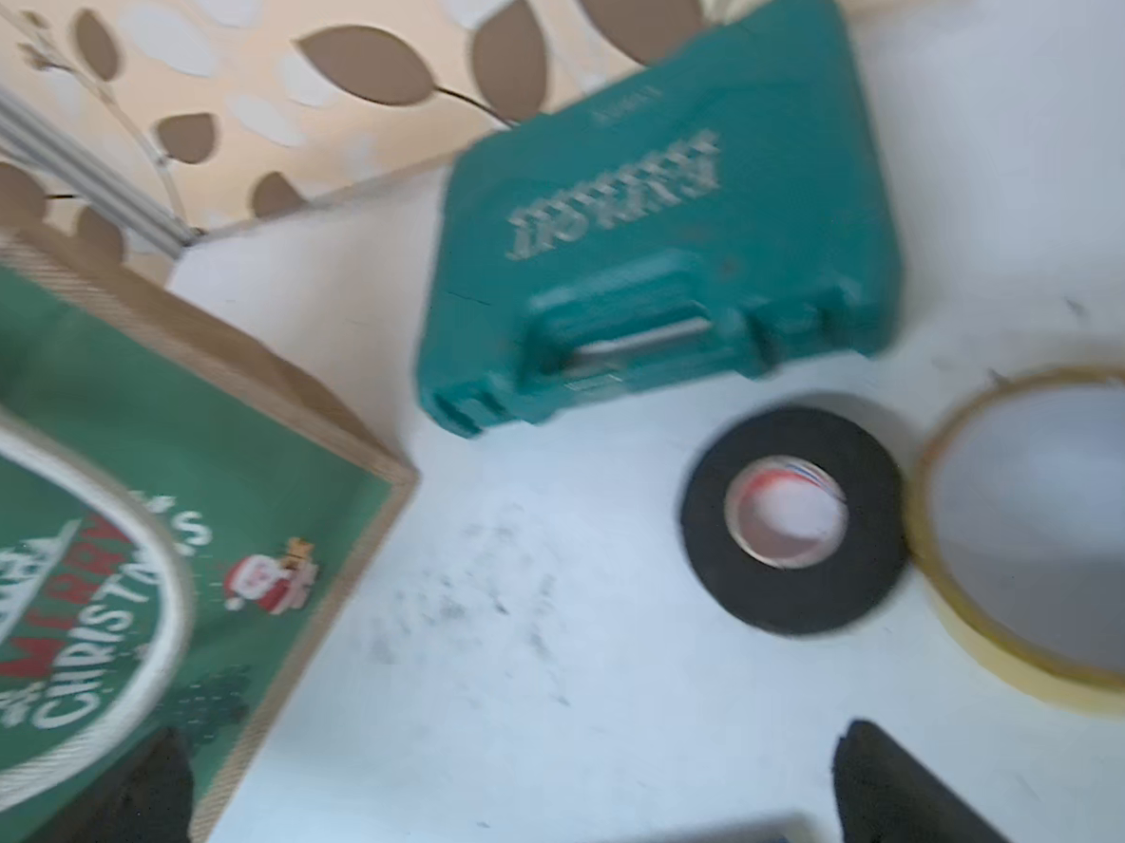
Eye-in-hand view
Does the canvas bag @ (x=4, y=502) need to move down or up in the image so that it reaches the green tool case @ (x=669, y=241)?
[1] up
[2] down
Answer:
1
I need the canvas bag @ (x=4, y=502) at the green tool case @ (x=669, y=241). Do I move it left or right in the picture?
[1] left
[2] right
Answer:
2
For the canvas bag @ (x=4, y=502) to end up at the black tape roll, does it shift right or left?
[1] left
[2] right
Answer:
2
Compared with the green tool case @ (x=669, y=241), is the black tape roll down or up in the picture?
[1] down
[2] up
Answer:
1
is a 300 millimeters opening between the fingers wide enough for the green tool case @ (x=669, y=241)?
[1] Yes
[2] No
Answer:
1
